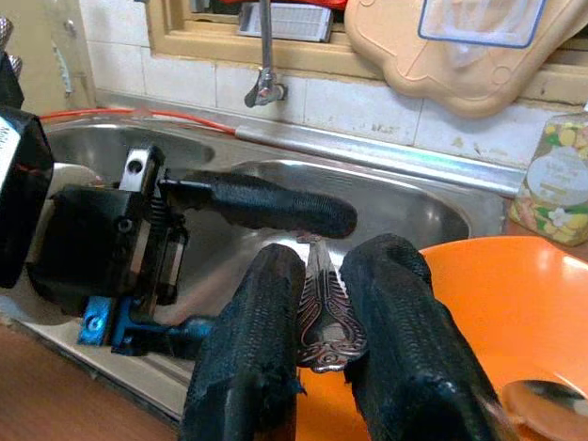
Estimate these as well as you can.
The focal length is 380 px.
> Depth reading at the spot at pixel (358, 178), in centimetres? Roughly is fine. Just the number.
53
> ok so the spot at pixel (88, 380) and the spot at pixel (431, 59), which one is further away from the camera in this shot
spot at pixel (431, 59)
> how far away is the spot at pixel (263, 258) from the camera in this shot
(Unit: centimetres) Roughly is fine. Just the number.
9
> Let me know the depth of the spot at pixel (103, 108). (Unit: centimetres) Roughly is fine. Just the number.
85
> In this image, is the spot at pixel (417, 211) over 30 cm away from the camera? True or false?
true
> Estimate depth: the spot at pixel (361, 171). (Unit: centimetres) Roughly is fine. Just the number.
54
